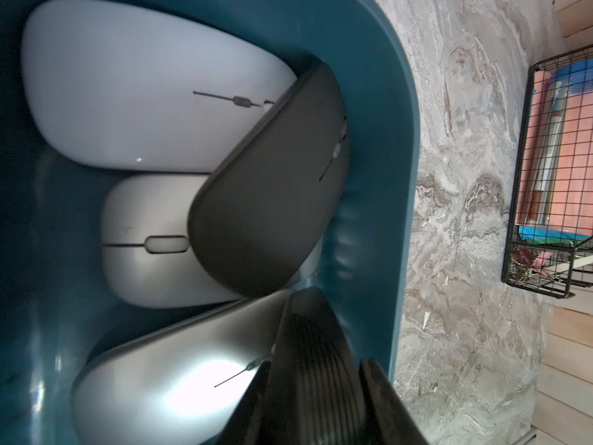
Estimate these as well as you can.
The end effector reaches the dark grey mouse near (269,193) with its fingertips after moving 1.8 cm to the left, 5.7 cm up and 2.5 cm forward.
